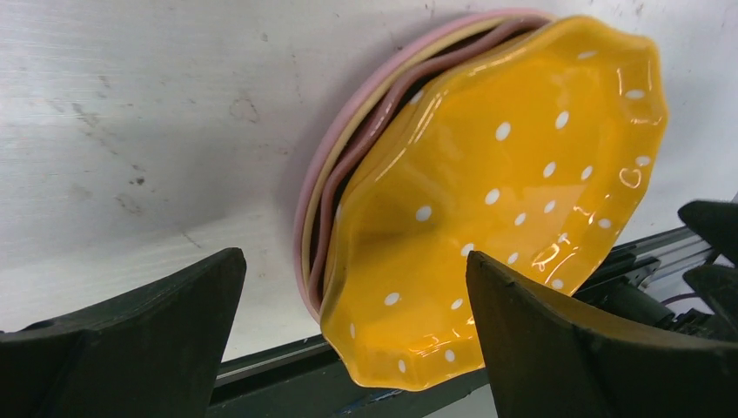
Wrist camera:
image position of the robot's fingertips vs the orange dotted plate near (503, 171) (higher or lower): Lower.
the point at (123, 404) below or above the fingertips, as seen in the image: Below.
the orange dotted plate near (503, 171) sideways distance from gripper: 0.066 m to the right.
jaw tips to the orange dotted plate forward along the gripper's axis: 0.041 m.
